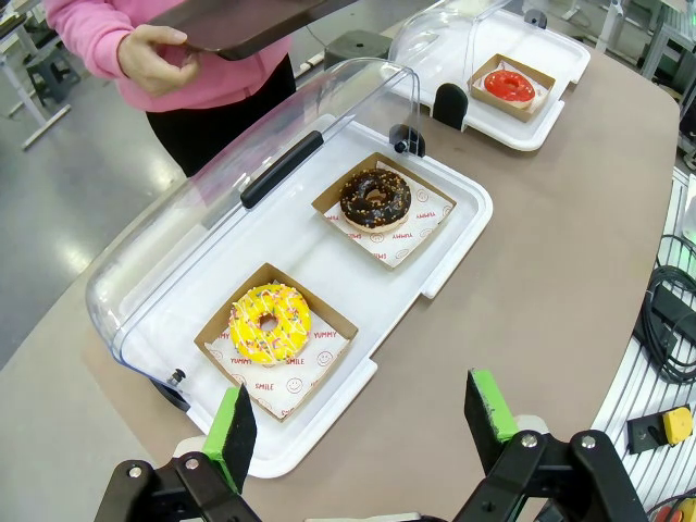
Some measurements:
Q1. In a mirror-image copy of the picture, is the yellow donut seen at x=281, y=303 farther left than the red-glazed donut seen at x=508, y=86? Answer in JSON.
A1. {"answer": "no"}

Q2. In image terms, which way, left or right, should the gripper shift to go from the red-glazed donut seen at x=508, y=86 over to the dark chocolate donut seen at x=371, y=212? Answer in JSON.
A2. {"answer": "left"}

